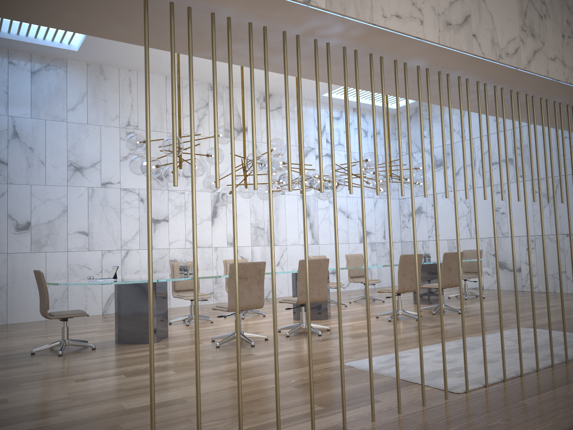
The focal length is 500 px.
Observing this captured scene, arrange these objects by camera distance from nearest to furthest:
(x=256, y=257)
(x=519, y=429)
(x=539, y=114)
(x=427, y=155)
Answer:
(x=519, y=429)
(x=539, y=114)
(x=256, y=257)
(x=427, y=155)

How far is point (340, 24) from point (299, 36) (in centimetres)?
27

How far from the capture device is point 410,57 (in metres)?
3.66

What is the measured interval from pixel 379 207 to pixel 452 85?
9817 mm

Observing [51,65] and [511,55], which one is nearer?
[511,55]

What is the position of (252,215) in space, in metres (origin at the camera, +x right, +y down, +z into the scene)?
(-0.81, 0.01, 11.71)

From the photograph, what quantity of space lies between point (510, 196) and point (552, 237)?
7635 millimetres

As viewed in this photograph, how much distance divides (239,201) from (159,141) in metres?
2.26

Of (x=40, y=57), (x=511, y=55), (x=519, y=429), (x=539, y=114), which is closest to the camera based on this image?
(x=519, y=429)

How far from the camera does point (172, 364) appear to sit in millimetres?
5048

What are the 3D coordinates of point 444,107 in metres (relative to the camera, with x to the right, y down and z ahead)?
(4.19, -2.86, 13.19)

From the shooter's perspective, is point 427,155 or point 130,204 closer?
point 130,204

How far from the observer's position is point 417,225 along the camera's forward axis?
13.9 meters

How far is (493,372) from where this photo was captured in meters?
4.20

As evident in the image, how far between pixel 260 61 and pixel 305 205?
127 centimetres

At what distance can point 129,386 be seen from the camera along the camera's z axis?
4.26 metres

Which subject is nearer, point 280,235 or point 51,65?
point 51,65

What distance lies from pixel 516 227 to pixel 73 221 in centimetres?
960

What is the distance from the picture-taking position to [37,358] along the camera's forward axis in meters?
5.65

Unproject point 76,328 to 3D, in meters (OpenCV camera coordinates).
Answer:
(-3.33, 1.81, 7.88)

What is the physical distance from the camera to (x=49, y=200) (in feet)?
30.6

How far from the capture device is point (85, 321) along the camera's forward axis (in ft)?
28.9

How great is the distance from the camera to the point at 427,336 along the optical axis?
6086 millimetres
